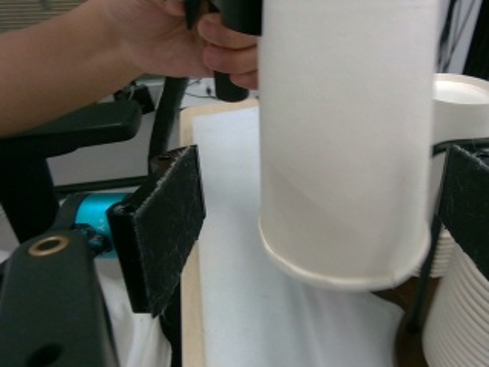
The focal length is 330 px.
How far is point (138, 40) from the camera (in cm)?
21.7
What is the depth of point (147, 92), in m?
1.845
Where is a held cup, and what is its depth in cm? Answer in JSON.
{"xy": [346, 146], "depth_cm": 9.2}
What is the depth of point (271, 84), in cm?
9.7
